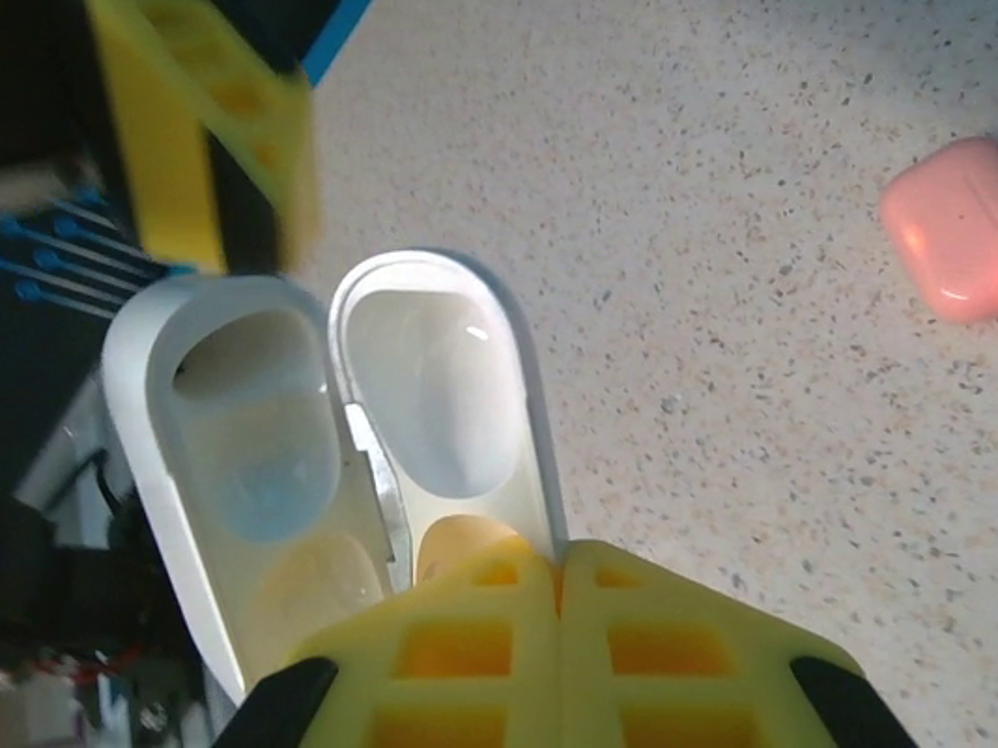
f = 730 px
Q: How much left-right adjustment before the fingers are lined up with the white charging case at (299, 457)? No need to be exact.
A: Estimate: 36 millimeters left.
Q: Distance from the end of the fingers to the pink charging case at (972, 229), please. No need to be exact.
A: The fingertips are 197 millimeters from the pink charging case at (972, 229).
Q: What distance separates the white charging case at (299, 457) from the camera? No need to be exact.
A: 101 millimeters.
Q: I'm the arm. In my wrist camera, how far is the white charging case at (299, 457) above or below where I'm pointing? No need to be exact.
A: A correction of 9 millimeters up.
